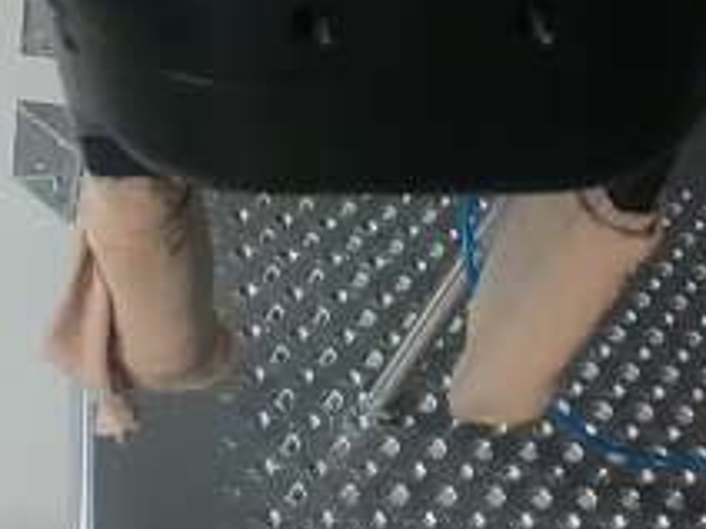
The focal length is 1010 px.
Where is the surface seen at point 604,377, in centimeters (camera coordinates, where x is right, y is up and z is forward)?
(10.9, -5.0, 44.9)

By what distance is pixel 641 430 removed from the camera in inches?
17.23

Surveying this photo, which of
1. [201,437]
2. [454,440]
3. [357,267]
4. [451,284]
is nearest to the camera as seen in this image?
[451,284]

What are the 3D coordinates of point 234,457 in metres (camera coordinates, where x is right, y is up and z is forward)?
(-0.044, -0.071, 0.370)

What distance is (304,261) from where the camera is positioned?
43.7 cm

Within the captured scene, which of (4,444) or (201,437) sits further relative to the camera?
(201,437)

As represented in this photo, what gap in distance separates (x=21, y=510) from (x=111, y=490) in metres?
0.031

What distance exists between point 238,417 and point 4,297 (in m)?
0.101

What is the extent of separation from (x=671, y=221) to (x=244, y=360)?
249mm

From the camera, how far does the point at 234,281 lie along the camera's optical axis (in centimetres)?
41.8

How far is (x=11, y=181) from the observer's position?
42.2 cm

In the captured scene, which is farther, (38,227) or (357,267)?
(357,267)

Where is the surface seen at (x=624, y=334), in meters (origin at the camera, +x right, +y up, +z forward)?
(0.123, -0.032, 0.469)

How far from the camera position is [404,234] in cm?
46.4

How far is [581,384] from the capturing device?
0.443 m

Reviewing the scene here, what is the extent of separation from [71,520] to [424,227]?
0.212 metres

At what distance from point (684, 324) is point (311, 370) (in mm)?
189

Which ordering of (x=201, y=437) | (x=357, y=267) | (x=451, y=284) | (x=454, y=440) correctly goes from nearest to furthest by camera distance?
(x=451, y=284) → (x=201, y=437) → (x=454, y=440) → (x=357, y=267)

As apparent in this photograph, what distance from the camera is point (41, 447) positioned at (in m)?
0.350

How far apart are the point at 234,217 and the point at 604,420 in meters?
0.180

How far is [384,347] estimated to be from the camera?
0.422 m

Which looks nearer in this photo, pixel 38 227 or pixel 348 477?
pixel 348 477

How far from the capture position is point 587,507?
0.410 meters
